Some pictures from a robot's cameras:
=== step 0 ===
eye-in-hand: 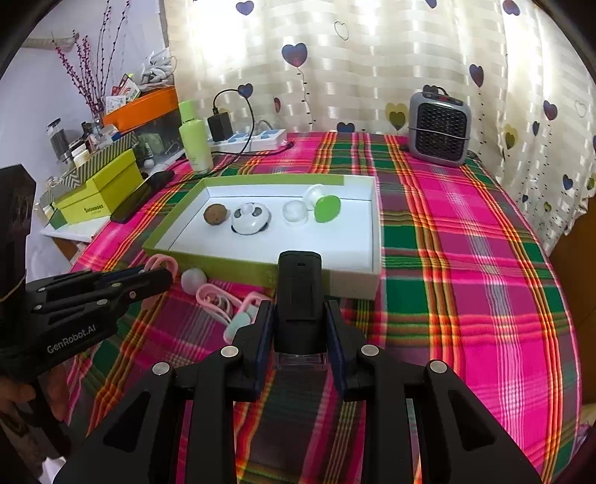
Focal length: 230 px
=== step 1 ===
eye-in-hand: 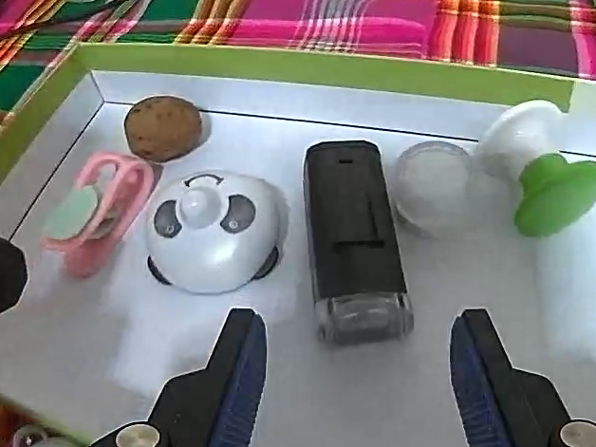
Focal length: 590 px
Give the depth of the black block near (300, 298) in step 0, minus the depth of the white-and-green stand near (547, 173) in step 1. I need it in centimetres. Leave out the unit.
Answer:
-5.7
